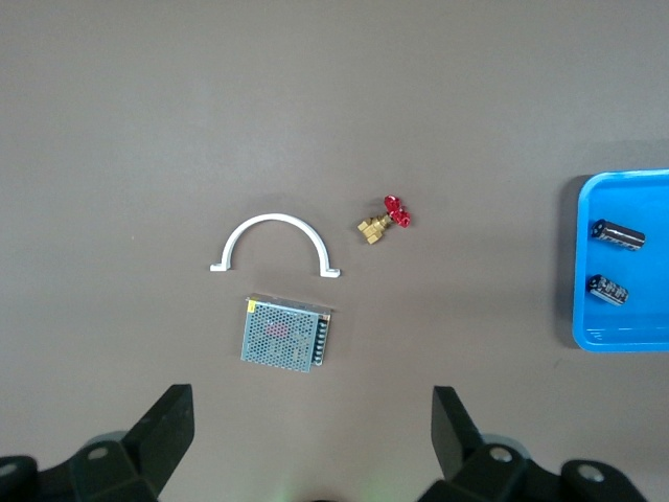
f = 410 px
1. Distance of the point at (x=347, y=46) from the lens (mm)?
about 580mm
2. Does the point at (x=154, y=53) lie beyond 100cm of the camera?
no
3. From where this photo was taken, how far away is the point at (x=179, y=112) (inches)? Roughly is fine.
about 24in
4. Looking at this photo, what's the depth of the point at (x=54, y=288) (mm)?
about 674mm
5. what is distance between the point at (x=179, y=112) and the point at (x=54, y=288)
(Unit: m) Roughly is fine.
about 0.36m
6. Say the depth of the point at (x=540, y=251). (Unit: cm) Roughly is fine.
about 61cm
